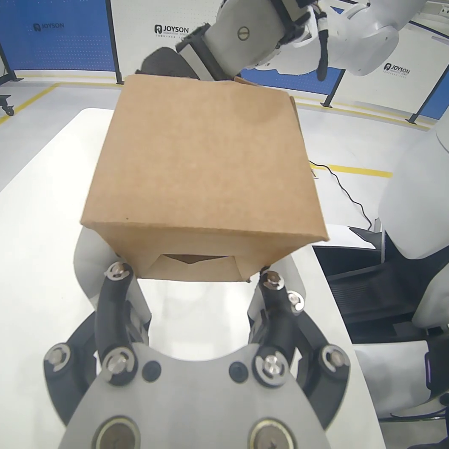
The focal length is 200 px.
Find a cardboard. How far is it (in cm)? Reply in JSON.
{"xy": [202, 187], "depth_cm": 7.0}
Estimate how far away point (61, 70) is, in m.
2.600
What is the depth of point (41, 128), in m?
1.770
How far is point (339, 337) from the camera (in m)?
0.267
